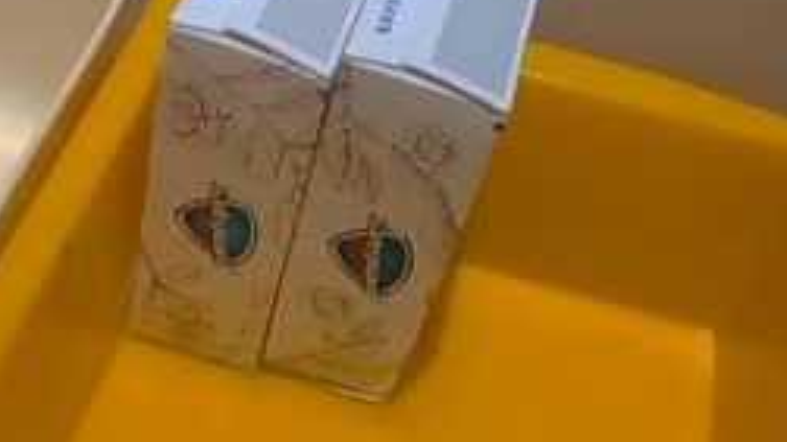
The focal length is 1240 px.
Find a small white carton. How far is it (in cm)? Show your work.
Position in the image: (261, 20)
Opposite edges: (160, 95), (313, 142)
Size in pixels = sqrt((313 - 160)^2 + (142 - 95)^2) = 160 px
True size ≈ 3.3 cm
Distance = focal length * true size / size in pixels = 1240 * 3.3 / 160 = 25.6 cm
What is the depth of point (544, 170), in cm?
32.5
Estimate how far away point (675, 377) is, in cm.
34.2
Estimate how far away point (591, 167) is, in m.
0.321
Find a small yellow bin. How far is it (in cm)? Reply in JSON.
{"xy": [638, 387], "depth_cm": 33.7}
